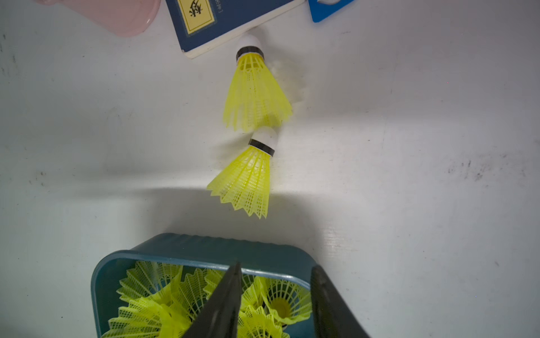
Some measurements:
If the image were rotated 90 degrees clockwise, would the blue book @ (209, 21) be below or above the pink pen cup @ (124, 17)?
A: below
B: above
Answer: A
If the picture were mirrored horizontally, on which side of the pink pen cup @ (124, 17) would the blue book @ (209, 21) show up, left or right?
A: right
B: left
Answer: B
